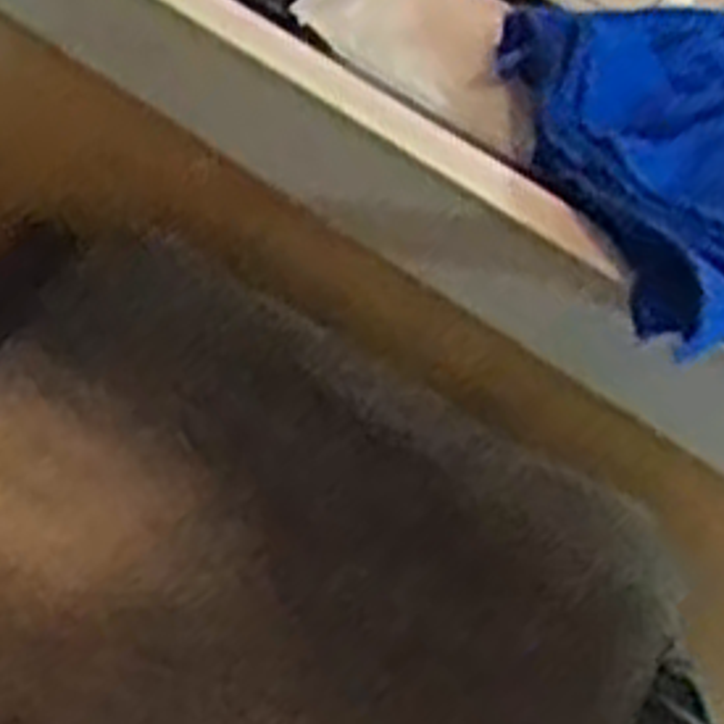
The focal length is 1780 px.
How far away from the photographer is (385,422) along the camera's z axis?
540 mm

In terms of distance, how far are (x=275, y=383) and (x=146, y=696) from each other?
0.103m

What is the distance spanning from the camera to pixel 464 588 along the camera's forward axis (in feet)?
1.708

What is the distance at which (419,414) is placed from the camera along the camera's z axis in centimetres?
54.0

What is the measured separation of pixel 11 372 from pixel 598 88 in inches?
7.89

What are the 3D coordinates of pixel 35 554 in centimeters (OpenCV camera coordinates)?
(-9.6, 5.7, 52.8)

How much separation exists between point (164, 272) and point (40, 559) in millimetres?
100

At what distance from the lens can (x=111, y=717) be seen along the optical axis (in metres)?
0.503

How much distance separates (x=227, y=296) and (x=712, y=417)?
0.520 ft

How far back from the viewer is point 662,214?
46.7cm

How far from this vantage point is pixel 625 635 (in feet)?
1.709

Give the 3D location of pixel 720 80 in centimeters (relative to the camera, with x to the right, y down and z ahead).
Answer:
(10.2, -8.0, 50.9)

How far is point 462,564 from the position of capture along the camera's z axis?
52.2cm

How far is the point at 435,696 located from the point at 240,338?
125 millimetres

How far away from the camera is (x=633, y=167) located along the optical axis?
482mm

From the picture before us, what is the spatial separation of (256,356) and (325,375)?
23 millimetres

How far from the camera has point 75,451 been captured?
0.543 meters

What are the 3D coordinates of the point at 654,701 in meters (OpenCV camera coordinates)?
(0.084, 0.097, 0.532)
